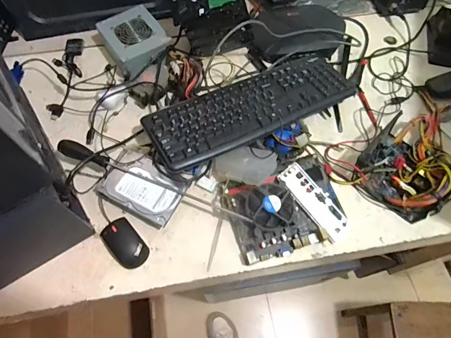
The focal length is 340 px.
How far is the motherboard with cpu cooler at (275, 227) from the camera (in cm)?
63.5
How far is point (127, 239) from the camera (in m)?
0.61
